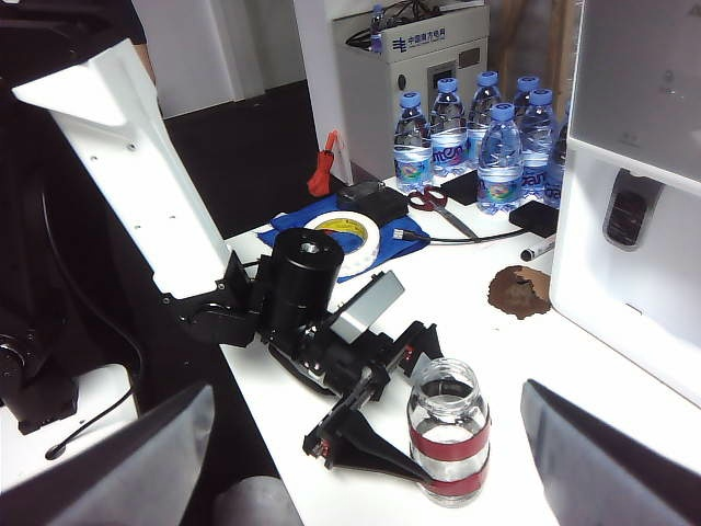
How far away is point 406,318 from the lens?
634 millimetres

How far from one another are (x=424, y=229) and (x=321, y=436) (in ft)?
1.59

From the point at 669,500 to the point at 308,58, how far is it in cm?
273.1

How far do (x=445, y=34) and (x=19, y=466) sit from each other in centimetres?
209.1

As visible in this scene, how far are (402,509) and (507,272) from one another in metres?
0.37

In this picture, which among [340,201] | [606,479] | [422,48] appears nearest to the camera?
[606,479]

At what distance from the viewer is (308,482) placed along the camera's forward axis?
467mm

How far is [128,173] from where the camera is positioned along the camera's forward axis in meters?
0.37

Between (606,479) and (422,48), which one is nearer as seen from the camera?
(606,479)

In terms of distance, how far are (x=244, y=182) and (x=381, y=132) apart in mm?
1070

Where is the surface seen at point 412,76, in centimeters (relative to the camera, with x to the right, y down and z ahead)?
(23.3, -77.8, 209.4)

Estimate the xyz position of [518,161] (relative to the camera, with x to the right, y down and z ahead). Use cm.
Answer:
(25.0, -15.5, 77.3)

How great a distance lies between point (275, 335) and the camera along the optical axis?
456 millimetres

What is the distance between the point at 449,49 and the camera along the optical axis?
2139mm

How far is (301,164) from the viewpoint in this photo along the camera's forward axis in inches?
120.52

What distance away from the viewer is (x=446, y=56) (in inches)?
84.50

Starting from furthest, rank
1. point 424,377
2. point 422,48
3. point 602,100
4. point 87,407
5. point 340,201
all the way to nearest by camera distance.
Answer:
point 422,48, point 340,201, point 87,407, point 602,100, point 424,377

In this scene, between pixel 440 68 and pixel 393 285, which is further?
pixel 440 68

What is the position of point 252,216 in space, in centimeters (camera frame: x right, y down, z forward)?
(-55.4, -24.1, 264.5)

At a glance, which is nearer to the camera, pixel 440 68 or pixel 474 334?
pixel 474 334

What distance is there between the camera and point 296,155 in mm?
3187

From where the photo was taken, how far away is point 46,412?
1.748 ft

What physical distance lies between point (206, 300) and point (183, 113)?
3975mm
